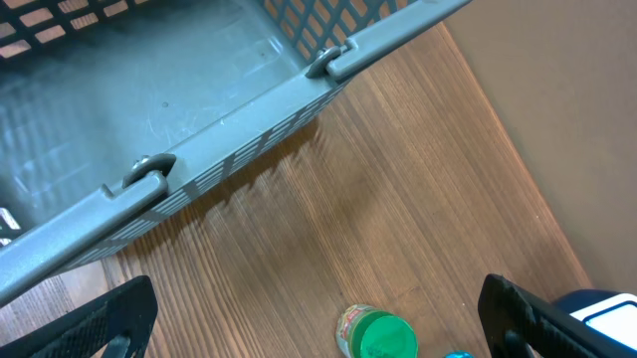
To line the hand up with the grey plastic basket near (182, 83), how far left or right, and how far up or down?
Left by 0.166 m, up by 0.006 m

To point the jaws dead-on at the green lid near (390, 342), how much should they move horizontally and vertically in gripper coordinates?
Right by 0.075 m, down by 0.227 m

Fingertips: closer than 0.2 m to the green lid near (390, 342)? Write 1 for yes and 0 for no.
0

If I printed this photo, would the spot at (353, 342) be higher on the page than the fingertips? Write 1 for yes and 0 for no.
0

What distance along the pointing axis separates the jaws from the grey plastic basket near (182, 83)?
0.331 m

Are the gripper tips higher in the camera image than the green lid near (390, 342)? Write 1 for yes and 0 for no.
1

